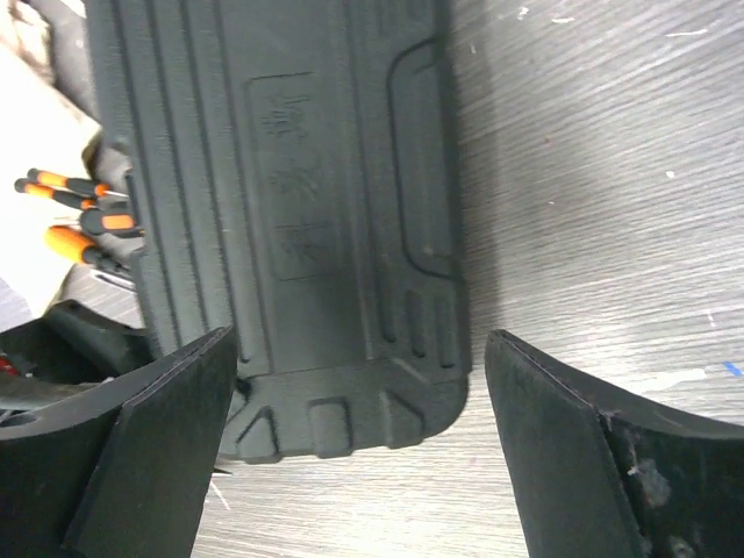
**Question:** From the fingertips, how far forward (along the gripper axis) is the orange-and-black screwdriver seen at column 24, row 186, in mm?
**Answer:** Looks like 265 millimetres.

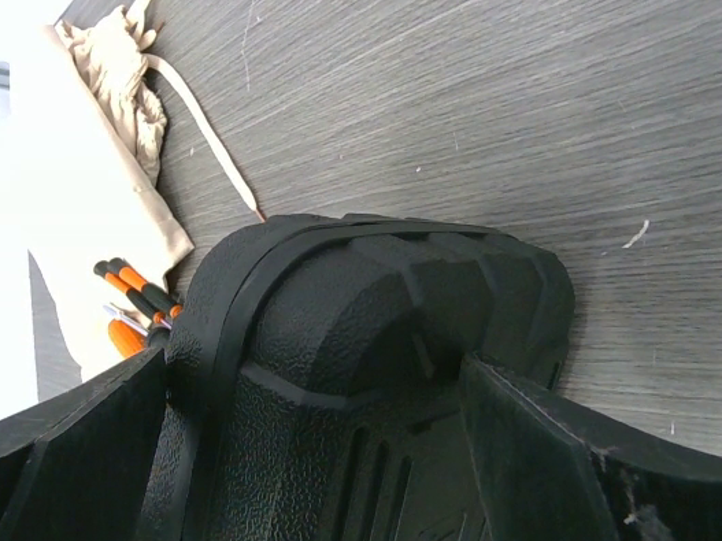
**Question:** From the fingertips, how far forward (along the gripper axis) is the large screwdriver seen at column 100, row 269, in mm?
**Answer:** Looks like 244 millimetres.

